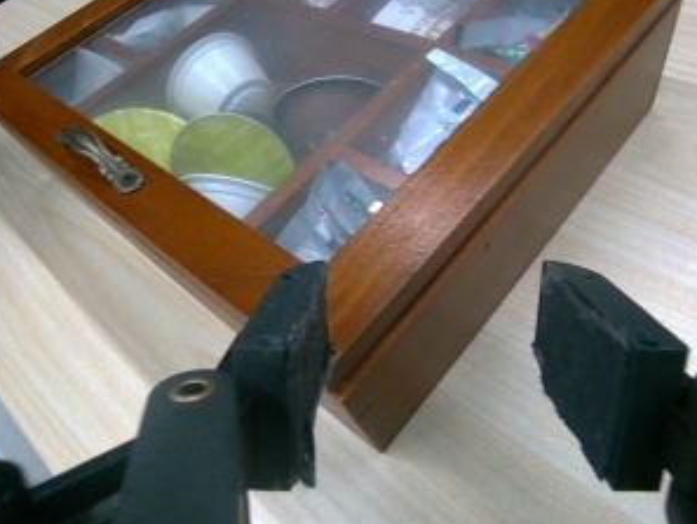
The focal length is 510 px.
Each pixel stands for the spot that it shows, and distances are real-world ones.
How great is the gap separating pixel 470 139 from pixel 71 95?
18.9 cm

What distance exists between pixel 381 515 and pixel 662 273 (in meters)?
0.13

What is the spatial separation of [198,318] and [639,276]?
6.86 inches

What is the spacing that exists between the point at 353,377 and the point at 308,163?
8.1 centimetres

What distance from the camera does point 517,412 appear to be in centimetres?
16.2

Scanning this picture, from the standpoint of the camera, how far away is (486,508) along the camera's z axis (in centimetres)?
14.9

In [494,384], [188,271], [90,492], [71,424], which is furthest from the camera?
[71,424]

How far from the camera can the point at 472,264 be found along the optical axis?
0.15 metres

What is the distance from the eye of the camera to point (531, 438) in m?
0.16

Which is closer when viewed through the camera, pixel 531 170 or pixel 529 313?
pixel 531 170

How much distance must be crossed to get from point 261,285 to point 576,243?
0.420 ft

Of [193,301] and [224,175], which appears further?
[193,301]

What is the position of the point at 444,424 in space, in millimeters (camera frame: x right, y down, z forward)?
(32, 53, 166)

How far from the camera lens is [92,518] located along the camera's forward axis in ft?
0.21

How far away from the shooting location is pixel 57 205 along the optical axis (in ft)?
0.95

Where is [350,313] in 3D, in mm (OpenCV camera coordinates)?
(1, 13, 127)

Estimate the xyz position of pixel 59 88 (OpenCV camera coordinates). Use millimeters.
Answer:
(-132, -80, 245)

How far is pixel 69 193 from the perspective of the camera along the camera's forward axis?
0.959 feet

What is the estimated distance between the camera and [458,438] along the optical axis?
0.16 meters

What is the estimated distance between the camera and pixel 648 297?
17.2 centimetres

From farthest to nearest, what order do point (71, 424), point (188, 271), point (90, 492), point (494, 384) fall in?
point (71, 424)
point (494, 384)
point (188, 271)
point (90, 492)

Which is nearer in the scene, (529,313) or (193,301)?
(529,313)

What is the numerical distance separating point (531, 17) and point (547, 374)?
16.4 cm
